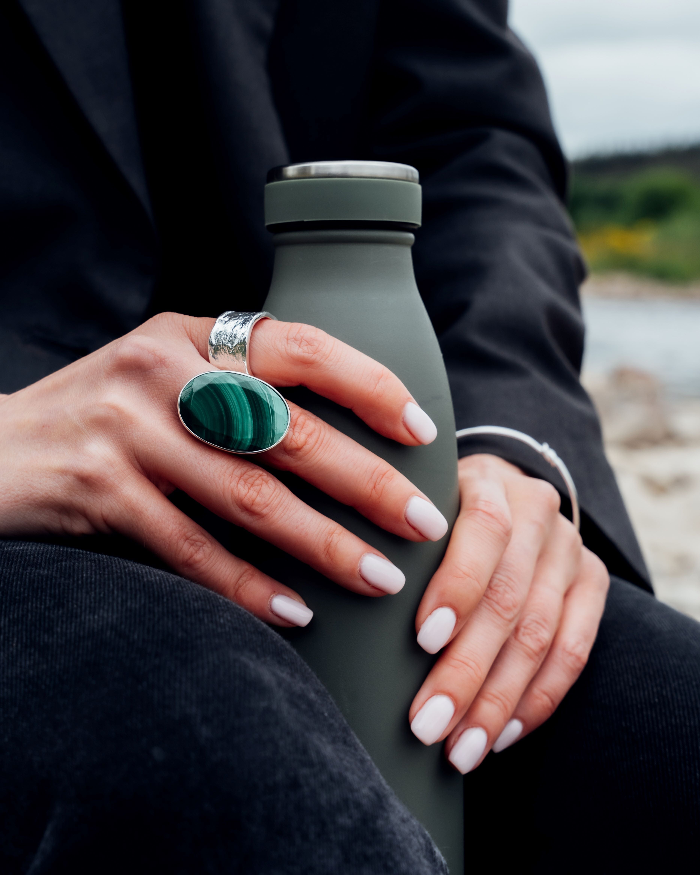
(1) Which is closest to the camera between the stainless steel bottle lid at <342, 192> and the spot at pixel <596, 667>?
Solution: stainless steel bottle lid at <342, 192>
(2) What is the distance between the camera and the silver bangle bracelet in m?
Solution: 0.454
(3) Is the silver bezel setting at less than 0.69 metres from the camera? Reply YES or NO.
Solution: YES
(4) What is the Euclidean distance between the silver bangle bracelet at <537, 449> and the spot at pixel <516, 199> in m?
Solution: 0.145
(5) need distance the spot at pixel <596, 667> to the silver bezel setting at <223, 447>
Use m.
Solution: 0.177
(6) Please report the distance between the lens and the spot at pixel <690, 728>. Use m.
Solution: 0.395
